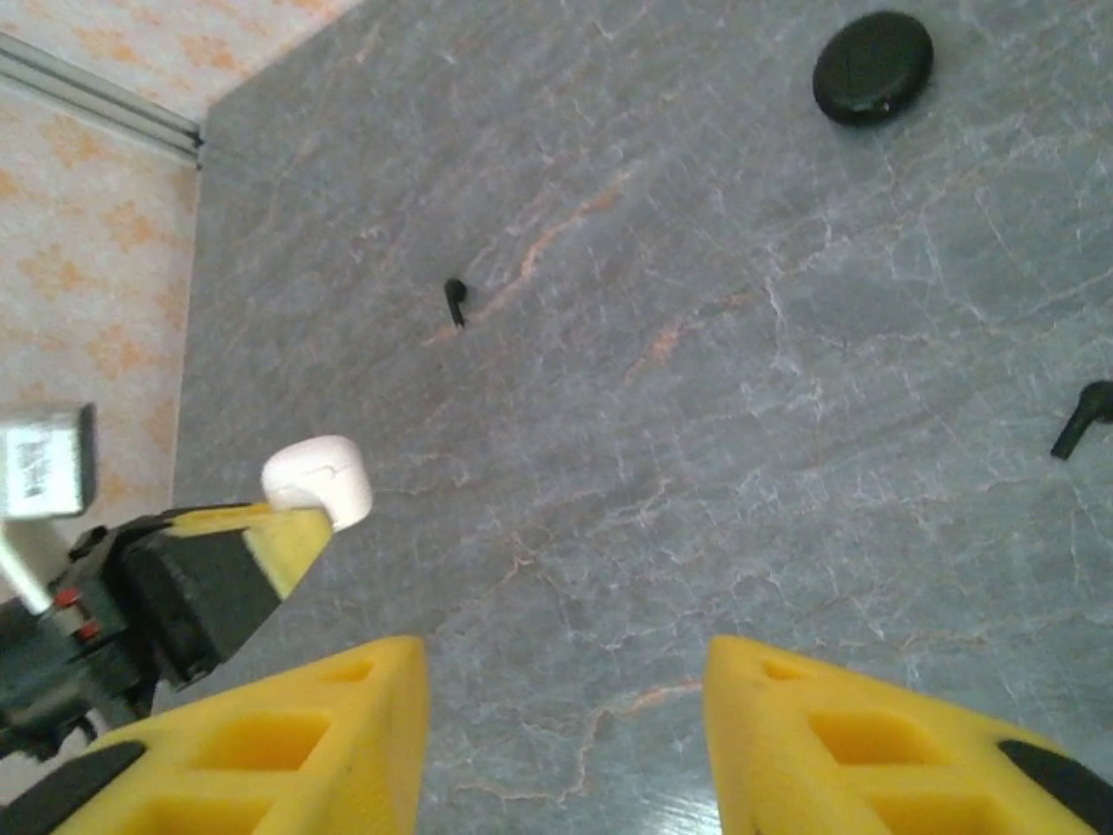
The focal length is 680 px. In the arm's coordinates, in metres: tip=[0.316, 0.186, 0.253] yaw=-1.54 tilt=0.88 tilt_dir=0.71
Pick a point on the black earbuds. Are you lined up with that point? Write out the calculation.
Black earbuds: at (456, 301)
Where the gripper would land if lowered straight down: (915, 584)
Offset right in the image ≈ -0.258 m
Offset up in the image ≈ 0.174 m
Image right, in the arm's axes = (cos(yaw), sin(yaw)) = (cos(-1.54), sin(-1.54)) = (0.031, -1.000)
Image up, in the arm's axes = (-sin(yaw), cos(yaw)) = (1.000, 0.031)
Move = offset right · image right + offset up · image up = -0.258 · (0.031, -1.000) + 0.174 · (1.000, 0.031) = (0.166, 0.263) m
Goal = tip + move = (0.316, 0.186) + (0.166, 0.263) = (0.482, 0.449) m
Length of the move = √(0.166² + 0.263²) = 0.311 m
Lined up (within 0.02 m)? 0.311 ≥ 0.02, so no
